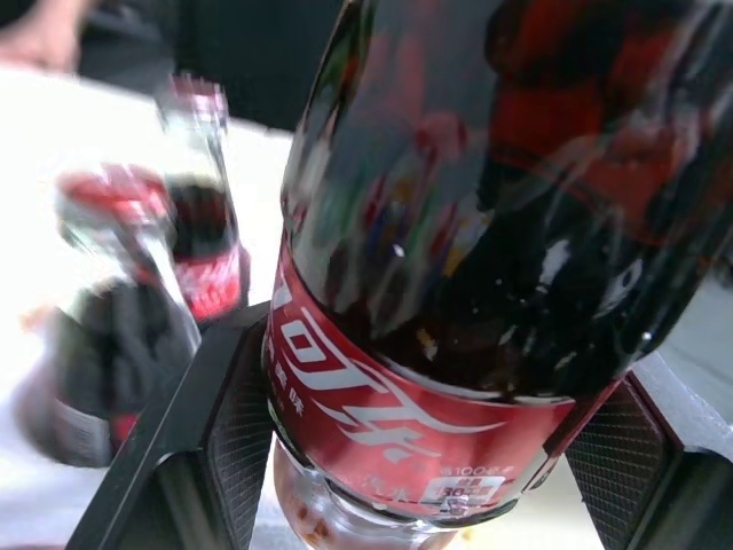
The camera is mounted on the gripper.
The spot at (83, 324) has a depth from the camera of 14.0 cm.
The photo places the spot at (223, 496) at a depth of 6.2 cm.
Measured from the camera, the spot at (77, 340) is 14.2 cm away.
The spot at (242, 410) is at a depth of 6.6 cm.
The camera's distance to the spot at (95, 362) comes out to 14.5 cm.
